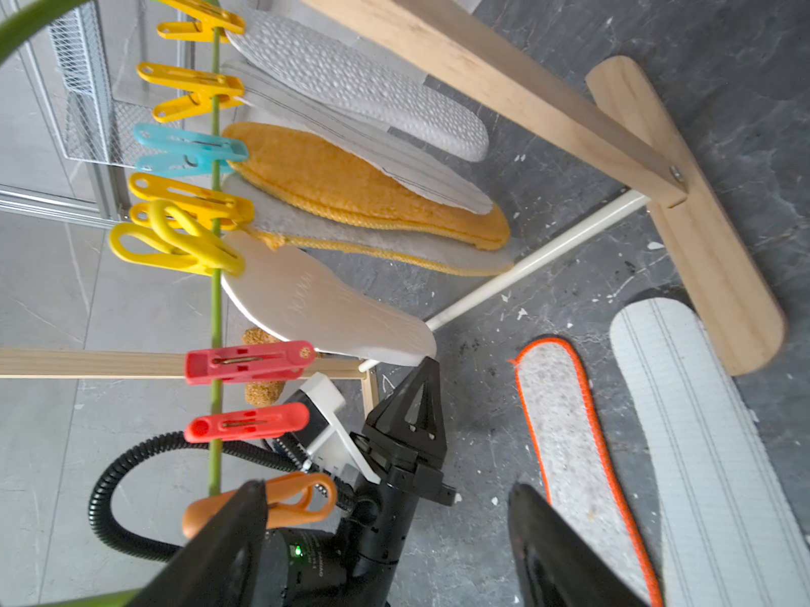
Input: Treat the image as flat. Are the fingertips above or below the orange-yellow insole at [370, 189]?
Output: below
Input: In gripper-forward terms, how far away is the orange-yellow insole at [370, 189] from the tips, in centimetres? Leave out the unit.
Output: 18.6
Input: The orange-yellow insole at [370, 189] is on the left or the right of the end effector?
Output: left
